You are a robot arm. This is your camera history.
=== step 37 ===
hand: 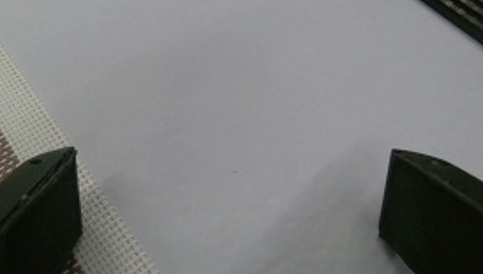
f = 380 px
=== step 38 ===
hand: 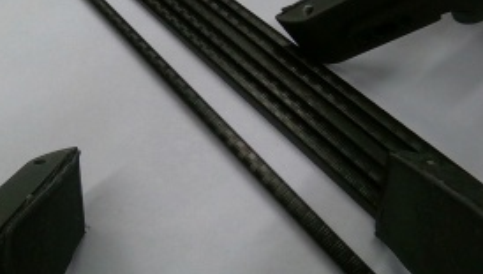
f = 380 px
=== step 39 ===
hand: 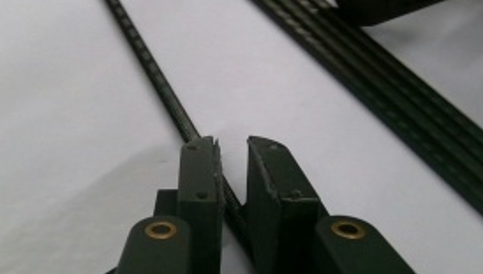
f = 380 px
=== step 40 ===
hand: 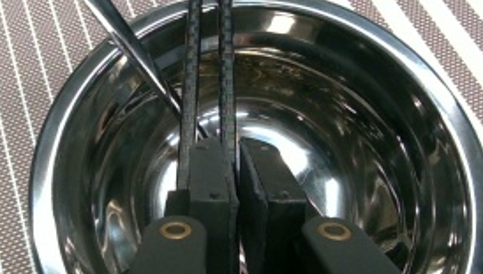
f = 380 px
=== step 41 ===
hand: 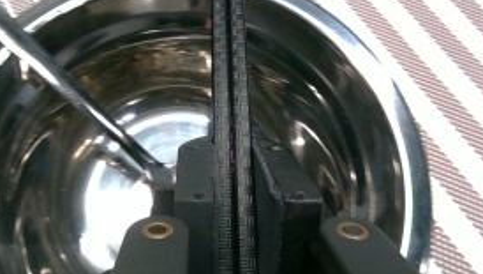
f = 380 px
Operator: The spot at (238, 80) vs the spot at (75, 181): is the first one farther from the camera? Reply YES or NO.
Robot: NO
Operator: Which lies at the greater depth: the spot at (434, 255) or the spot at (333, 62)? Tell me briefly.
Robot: Looks like the spot at (434, 255).
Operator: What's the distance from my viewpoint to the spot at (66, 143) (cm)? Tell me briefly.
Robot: It's 13.3cm away.
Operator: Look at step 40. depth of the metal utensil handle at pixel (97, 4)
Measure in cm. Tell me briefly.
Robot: Roughly 12.3cm from the viewpoint.
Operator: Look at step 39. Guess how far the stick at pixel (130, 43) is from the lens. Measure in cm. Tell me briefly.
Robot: Somewhere near 12.8cm.
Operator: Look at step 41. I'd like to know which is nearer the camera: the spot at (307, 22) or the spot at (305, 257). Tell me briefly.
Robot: Pretty sure it's the spot at (305, 257).
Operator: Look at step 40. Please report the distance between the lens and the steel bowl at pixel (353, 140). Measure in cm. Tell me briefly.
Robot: It's about 15.6cm away.
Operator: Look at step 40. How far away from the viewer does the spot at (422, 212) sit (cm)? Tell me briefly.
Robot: Around 13.3cm.
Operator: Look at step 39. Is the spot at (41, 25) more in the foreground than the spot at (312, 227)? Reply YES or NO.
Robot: NO
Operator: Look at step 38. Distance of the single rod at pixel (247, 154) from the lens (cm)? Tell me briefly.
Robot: The single rod at pixel (247, 154) sits about 11.3cm away.
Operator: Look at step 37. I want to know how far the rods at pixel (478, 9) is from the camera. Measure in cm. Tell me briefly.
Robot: Somewhere near 14.4cm.
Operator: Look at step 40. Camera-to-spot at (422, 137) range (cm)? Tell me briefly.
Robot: 13.4cm, roughly.
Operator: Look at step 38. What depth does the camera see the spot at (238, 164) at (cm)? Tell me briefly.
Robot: I'd say 11.2cm.
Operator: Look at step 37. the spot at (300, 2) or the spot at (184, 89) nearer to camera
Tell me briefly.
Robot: Going with the spot at (184, 89).
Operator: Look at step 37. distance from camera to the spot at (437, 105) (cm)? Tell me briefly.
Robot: Its depth is about 12.6cm.
